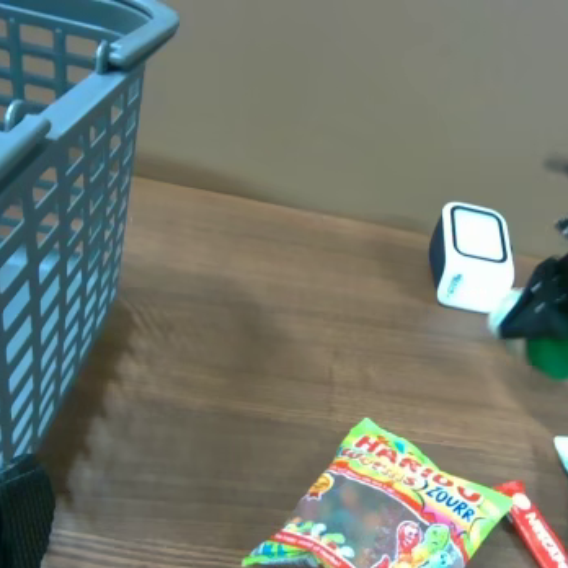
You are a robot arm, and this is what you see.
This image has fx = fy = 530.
Determine if the gummy bag at (390, 523) is positioned left of the end effector.
No
how far should the hand go to the side and up or down to be in front of the red Nescafe stick at (531, 524)
Measure in cm.
16.7 right, 28.1 down
With 40 cm more along my pointing direction, would I still be short of the gummy bag at (390, 523)?
No
Tell me whether the jaws would still fall short of the red Nescafe stick at (531, 524) once pushed 10 cm along their axis.
Yes
